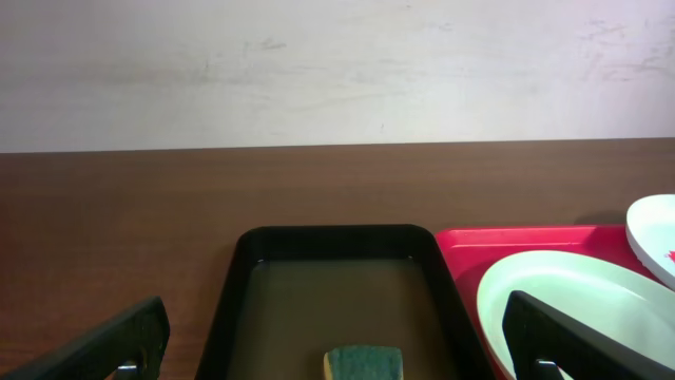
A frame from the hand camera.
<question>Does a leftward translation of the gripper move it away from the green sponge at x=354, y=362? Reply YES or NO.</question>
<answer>YES.</answer>
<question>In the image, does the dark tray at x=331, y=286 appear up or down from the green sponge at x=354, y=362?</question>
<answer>up</answer>
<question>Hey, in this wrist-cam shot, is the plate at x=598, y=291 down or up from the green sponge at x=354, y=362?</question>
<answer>up</answer>
